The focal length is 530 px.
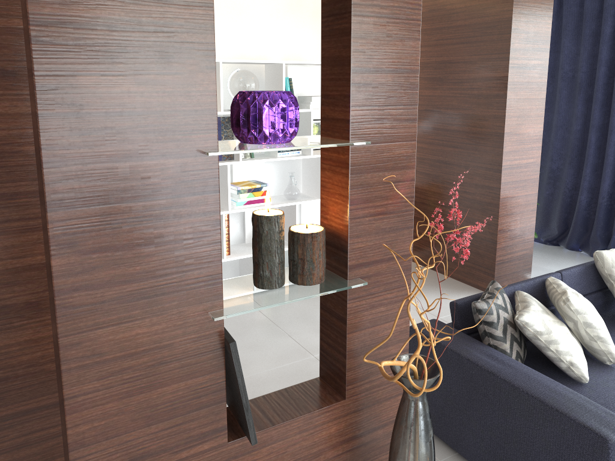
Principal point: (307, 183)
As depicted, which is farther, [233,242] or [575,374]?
[233,242]

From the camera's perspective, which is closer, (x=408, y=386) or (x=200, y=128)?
(x=200, y=128)

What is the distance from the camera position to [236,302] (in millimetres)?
995

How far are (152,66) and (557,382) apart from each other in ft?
6.54

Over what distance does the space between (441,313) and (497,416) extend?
1752mm

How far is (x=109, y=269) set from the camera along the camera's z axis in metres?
0.85

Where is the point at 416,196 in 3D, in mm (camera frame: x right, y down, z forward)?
(1001, 123, 4874)

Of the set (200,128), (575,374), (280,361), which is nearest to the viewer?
(200,128)

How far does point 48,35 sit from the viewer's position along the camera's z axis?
752 millimetres

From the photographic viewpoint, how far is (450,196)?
178 inches

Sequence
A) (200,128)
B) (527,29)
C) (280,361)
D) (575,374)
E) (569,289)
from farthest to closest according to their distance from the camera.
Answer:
(527,29) → (280,361) → (569,289) → (575,374) → (200,128)

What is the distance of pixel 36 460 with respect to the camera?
2057 millimetres

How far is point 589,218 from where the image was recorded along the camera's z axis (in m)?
5.21

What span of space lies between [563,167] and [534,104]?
1583mm

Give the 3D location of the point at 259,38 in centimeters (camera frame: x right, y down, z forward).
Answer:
(-37, -112, 409)

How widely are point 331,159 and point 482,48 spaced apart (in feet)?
11.1

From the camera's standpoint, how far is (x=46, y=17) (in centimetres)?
75

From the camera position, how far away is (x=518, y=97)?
399 cm

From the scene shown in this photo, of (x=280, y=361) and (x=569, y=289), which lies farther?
(x=280, y=361)

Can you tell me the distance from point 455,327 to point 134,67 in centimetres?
222

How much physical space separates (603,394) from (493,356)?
0.52 metres

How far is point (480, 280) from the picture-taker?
4.31 metres

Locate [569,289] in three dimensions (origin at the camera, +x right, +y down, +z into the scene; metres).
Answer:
(1.34, 0.54, 2.71)
